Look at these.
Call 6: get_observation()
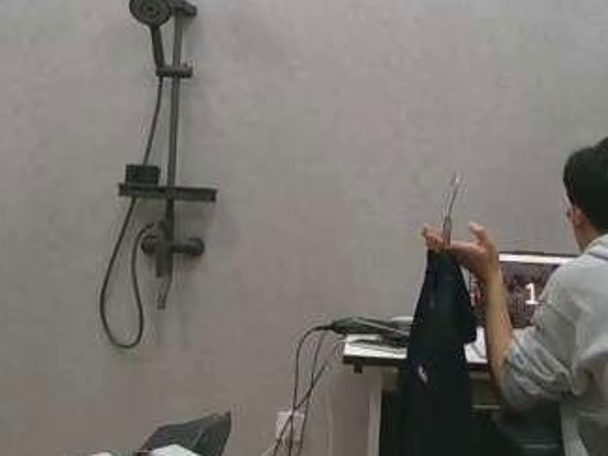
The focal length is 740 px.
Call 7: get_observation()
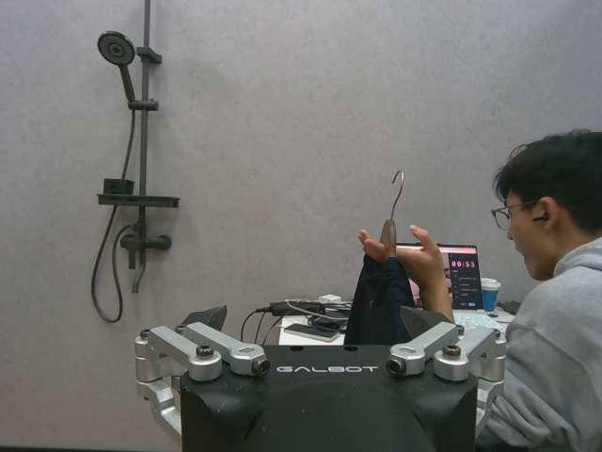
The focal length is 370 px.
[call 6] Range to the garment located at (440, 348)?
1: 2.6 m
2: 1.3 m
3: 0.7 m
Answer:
2
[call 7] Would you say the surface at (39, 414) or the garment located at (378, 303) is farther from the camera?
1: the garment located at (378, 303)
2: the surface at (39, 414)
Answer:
2
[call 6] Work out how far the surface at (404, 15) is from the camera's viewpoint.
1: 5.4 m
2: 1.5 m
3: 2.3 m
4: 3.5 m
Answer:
3
